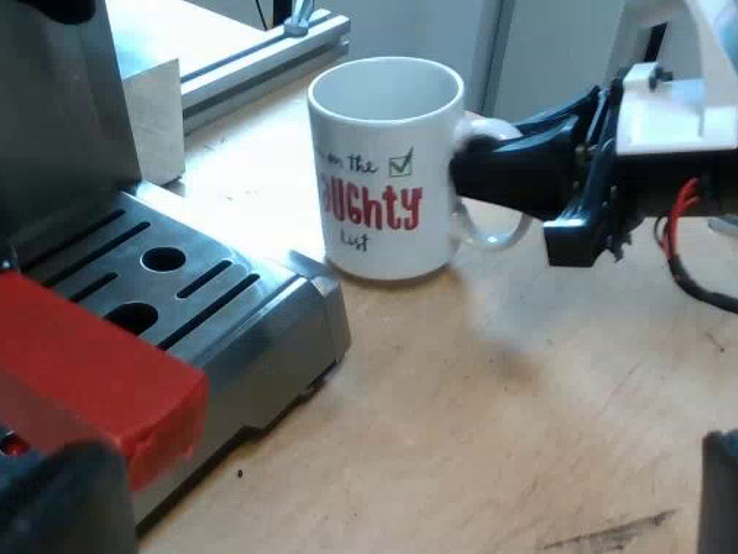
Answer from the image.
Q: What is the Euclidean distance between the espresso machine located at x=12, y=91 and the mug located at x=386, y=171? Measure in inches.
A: 6.6 inches
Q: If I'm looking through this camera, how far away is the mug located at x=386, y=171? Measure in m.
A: 0.436 meters
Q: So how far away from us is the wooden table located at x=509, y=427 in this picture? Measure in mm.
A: 416 millimeters
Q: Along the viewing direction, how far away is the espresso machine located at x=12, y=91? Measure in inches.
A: 14.5 inches
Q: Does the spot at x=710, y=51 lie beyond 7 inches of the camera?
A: Yes
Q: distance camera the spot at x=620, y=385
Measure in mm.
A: 446 millimeters
